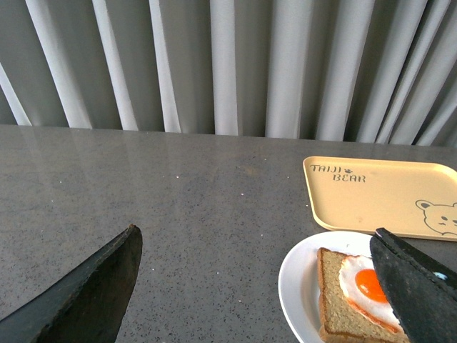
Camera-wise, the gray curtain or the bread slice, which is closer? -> The bread slice
